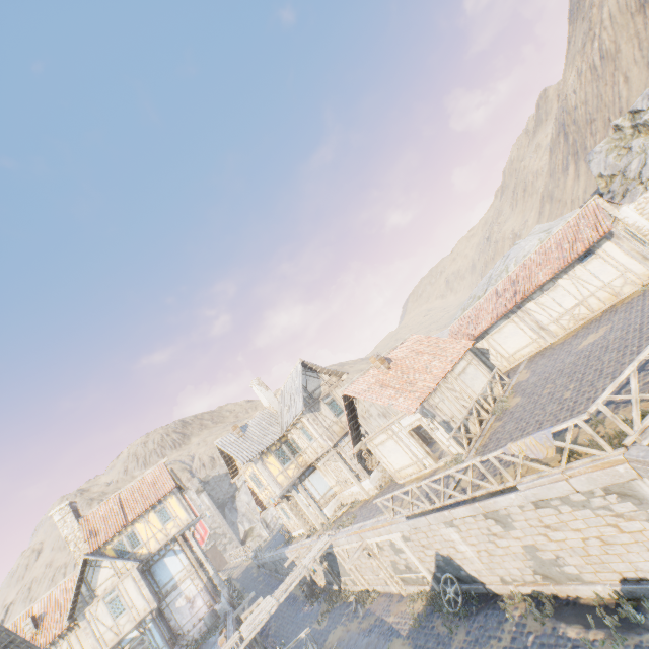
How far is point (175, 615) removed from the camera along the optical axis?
2403cm

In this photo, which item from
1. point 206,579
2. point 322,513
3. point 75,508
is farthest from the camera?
point 75,508

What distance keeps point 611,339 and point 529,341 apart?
6744mm

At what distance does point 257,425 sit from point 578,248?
2401 cm

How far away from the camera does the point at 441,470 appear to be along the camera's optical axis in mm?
15492

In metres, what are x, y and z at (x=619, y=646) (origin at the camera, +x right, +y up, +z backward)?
(6.95, -7.60, -7.66)

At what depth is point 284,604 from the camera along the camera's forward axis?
26.3 m

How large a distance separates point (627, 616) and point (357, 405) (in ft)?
39.8

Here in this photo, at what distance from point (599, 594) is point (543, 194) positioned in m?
81.1

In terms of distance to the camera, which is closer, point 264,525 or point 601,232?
point 601,232

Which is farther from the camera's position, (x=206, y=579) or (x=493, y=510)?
(x=206, y=579)

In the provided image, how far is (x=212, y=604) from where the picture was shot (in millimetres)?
24781

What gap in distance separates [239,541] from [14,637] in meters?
45.6

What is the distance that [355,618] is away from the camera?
1747 cm

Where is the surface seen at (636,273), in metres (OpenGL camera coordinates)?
(14.83, 2.44, -15.44)

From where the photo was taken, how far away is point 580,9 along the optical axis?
198ft

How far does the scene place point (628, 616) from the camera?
7926 mm

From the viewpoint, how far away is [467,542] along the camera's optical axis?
11688 mm

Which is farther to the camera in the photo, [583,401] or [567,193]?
[567,193]

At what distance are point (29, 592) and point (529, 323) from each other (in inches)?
4702

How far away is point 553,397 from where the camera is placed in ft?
42.2

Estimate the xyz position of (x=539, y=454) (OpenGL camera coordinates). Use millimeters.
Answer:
(5681, -3435, -8555)

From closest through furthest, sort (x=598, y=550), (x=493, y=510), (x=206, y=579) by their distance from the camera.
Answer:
(x=598, y=550) → (x=493, y=510) → (x=206, y=579)
